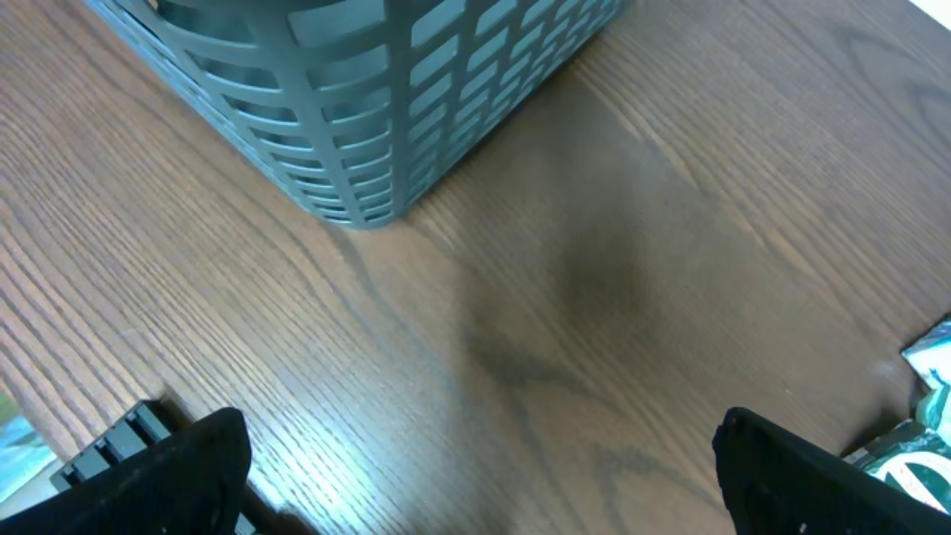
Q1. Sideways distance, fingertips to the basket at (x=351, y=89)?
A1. Laterally, the basket lies away from the gripper tips by 41 mm left.

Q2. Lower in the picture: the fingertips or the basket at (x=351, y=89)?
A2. The fingertips are lower in the picture.

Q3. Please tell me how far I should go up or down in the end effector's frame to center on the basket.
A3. From the hand camera's perspective, the basket is offset from the gripper centerline by 55 mm up.

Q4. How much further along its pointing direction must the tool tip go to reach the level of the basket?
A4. The basket lies ahead of the gripper tips, along the gripper axis, by 97 mm.

